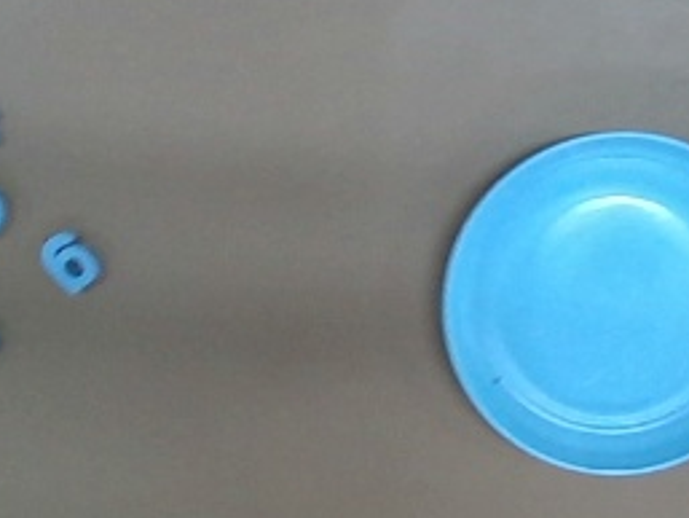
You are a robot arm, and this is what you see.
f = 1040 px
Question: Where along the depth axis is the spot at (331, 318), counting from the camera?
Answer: 61.4 cm

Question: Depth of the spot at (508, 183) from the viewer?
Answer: 56.4 cm

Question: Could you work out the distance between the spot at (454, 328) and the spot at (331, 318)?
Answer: 7.5 cm

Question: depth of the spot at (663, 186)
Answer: 57.0 cm

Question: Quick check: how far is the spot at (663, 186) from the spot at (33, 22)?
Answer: 36.3 cm

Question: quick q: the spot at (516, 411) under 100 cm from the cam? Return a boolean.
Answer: true

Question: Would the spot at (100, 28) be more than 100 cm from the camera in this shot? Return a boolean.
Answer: false

